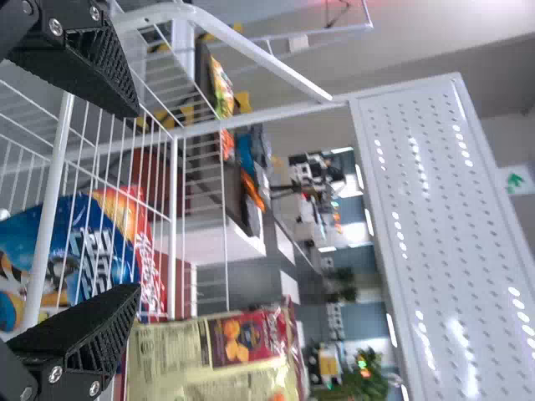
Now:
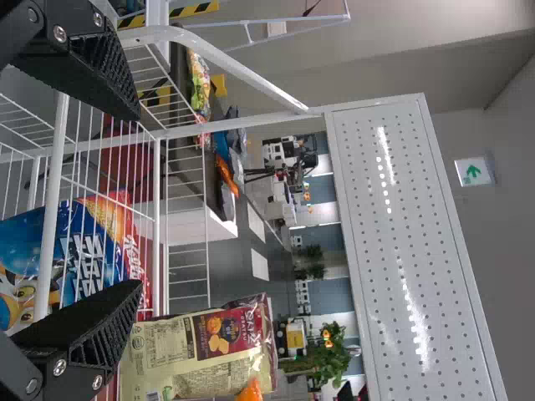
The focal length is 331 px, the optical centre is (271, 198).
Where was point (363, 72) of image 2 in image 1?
[388, 81]
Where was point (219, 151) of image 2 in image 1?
[243, 164]
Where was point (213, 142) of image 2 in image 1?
[238, 156]
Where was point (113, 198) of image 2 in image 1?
[124, 191]
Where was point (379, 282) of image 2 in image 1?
[422, 283]
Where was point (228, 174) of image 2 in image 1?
[253, 187]
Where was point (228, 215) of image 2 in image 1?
[254, 230]
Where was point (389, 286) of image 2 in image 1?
[434, 287]
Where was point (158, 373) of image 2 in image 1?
[168, 382]
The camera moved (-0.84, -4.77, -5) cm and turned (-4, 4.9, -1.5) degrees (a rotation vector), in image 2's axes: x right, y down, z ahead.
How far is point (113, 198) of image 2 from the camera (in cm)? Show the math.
Same point in image 1: (124, 191)
Lens distortion: small
Without the rotation = (124, 191) rotated by (4, -4.9, 1.5) degrees = (88, 163)
Parallax in y = 163 − 198 = -35 px
Pixels from centre = 163 − 198 = -35 px
Depth = (focal length × move down − pixels from centre × move ahead) ÷ parallax = (331 × (-4.77) − (-35) × (-5)) ÷ (-35) = (-1578.87 − 175) ÷ (-35) = -1753.87 ÷ (-35) = 50.1 cm
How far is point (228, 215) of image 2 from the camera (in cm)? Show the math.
Same point in image 1: (254, 230)
Lens distortion: small
Without the rotation = (254, 230) rotated by (4, -4.9, 1.5) degrees = (225, 206)
Parallax in y = 206 − 215 = -9 px, too small to triangulate
Estimated depth ≈ 180.5 cm
